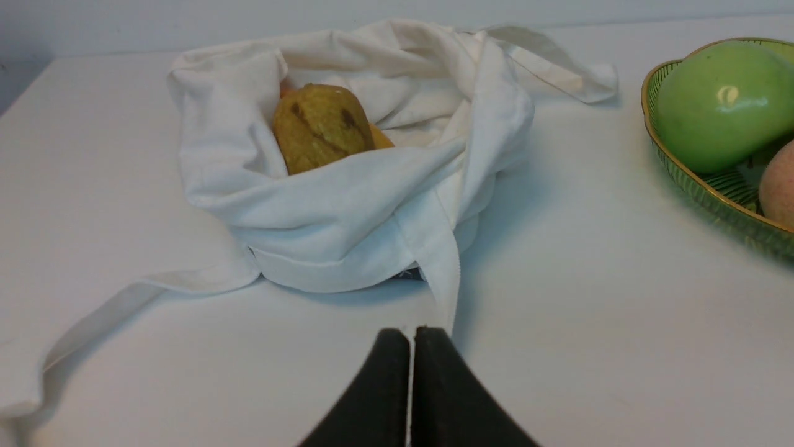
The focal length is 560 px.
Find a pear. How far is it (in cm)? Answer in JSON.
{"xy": [321, 126], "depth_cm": 27.8}
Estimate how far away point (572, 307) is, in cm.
29.3
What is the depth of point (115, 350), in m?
0.281
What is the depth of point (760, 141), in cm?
32.4
